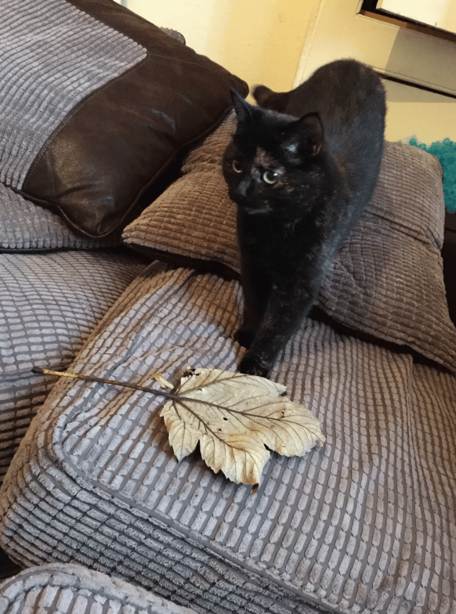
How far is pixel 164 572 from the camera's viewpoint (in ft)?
1.49

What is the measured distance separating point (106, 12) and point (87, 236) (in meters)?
0.61

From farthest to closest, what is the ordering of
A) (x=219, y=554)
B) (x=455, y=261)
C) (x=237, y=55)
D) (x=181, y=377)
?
(x=237, y=55) > (x=455, y=261) > (x=181, y=377) > (x=219, y=554)

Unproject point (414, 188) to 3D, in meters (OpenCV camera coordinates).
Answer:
(0.44, -0.28, 1.03)

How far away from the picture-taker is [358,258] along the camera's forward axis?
87 centimetres

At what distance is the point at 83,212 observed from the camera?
92cm

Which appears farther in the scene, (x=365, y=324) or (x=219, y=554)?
(x=365, y=324)

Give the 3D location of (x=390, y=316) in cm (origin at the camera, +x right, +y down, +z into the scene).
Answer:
(30, 2, 79)

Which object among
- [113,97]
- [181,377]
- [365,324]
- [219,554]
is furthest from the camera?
[113,97]

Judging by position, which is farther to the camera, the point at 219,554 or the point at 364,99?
the point at 364,99

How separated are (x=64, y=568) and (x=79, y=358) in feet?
0.95

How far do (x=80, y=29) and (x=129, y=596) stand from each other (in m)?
1.16

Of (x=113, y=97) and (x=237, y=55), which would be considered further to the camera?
(x=237, y=55)

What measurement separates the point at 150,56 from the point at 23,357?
2.61 ft

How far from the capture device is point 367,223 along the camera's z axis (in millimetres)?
955

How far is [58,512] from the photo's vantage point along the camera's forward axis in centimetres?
44

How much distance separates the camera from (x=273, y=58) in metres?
1.54

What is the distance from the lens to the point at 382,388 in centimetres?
68

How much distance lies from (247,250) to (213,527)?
451 mm

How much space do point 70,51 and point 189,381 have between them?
0.87m

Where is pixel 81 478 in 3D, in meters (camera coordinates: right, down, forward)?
(-0.15, 0.17, 0.43)

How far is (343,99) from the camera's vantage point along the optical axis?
980 millimetres

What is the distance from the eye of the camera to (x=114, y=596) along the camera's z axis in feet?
1.09
